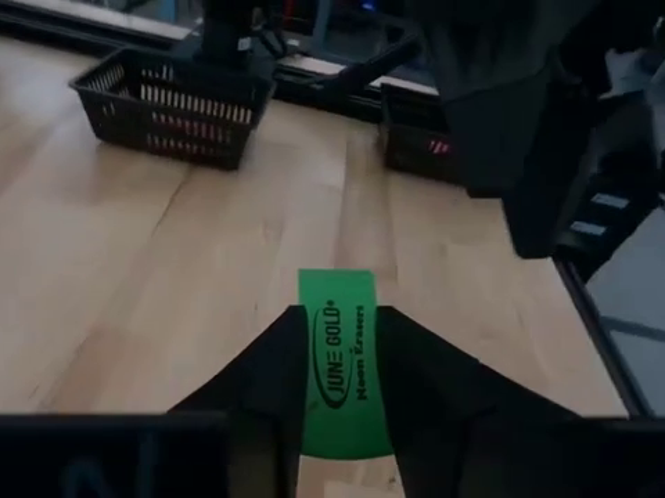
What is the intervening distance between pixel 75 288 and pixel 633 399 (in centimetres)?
36.7

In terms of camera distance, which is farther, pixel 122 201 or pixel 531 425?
pixel 122 201

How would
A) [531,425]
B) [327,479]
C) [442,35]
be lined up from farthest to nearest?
[327,479] → [442,35] → [531,425]

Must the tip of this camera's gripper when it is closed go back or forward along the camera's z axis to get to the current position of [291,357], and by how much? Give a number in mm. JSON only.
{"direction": "back", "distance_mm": 33}

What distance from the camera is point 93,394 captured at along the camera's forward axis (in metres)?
0.22

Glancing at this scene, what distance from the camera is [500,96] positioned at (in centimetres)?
14.3

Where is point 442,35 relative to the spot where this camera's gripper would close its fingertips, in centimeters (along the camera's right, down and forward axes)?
(3.5, -9.4, 4.8)

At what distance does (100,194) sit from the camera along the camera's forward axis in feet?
1.10

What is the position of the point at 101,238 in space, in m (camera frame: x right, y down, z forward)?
(-0.161, -0.007, 0.302)

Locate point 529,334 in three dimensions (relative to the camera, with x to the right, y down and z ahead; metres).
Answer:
(0.142, 0.062, 0.333)

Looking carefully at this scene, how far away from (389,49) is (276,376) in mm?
523

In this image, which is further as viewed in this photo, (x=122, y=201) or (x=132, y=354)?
(x=122, y=201)

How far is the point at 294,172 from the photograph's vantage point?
428mm

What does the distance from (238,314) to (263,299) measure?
0.02 metres

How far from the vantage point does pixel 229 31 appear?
49.8 cm

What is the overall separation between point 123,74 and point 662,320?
6.822 feet

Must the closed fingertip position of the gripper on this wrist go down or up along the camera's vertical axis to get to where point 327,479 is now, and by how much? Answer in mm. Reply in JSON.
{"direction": "down", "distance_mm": 93}

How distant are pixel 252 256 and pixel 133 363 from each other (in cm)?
11.6

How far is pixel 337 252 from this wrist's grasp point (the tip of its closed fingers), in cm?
24.3

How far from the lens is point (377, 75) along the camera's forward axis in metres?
0.54

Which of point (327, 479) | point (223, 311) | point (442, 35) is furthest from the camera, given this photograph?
point (223, 311)

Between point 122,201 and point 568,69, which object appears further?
point 122,201

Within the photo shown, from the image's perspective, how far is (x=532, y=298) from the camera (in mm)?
367

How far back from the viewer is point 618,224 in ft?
2.01

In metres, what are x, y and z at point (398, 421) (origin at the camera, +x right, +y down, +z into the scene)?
(0.012, 0.033, 0.085)

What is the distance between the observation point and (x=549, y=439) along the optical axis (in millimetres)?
44

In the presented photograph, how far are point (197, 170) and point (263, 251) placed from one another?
0.378ft
